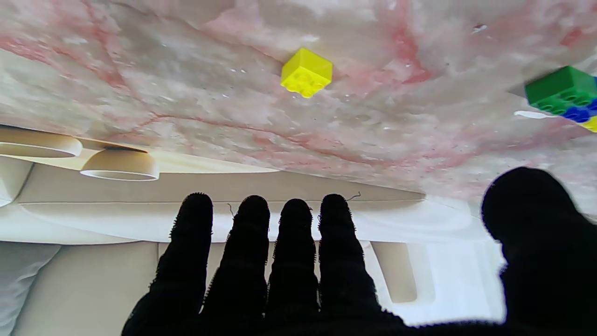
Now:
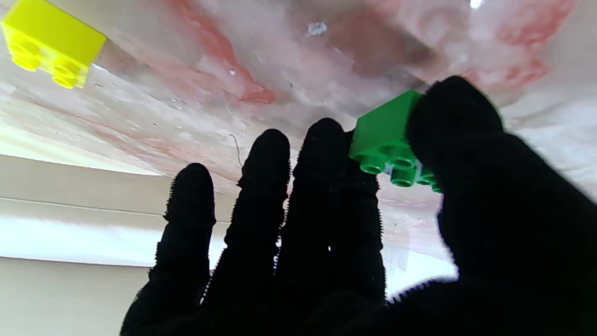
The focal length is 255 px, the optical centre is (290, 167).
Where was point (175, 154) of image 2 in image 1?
[310, 144]
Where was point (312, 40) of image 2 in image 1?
[473, 35]
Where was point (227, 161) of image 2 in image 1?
[356, 139]
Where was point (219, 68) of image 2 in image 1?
[399, 65]
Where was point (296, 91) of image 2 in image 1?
[449, 67]
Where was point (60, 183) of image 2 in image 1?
[217, 186]
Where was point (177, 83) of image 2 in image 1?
[360, 82]
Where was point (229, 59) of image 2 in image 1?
[410, 58]
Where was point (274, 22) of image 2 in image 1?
[454, 31]
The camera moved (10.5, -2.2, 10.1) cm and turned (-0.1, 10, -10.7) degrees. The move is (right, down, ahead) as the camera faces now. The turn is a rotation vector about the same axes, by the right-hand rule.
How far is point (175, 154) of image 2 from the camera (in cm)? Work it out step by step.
Match in image 1: (310, 144)
Lens distortion: small
Without the rotation = (310, 144) rotated by (0.1, -10, 10.7) degrees = (270, 144)
Disparity in x = 270 - 175 = 95 px
Pixels from centre = 270 - 290 = -20 px
Depth = (focal length * move right - pixels from centre * move ahead) / disparity = (255 * 10.5 - (-20) * 10.1) / 95 = (2677.5 - (-202)) / 95 = 2879.5 / 95 = 30.3 cm
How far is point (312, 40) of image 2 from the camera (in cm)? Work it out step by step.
Match in image 1: (473, 35)
Lens distortion: small
Without the rotation = (473, 35) rotated by (0.1, -10, 10.7) degrees = (431, 77)
Disparity in x = 431 - 312 = 119 px
Pixels from centre = 431 - 290 = 141 px
Depth = (focal length * move right - pixels from centre * move ahead) / disparity = (255 * 10.5 - 141 * 10.1) / 119 = (2677.5 - 1424.1) / 119 = 1253.4 / 119 = 10.5 cm
